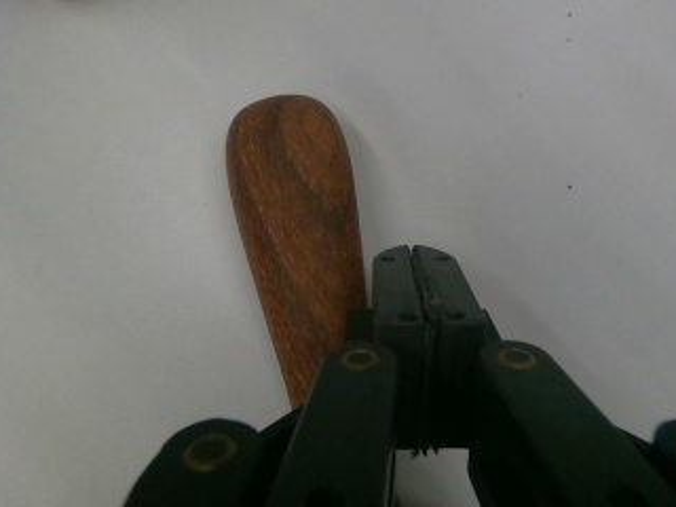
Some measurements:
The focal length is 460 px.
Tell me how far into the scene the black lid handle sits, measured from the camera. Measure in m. No black lid handle in this image.
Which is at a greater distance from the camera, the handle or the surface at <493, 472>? The handle.
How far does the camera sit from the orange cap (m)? Not in the image.
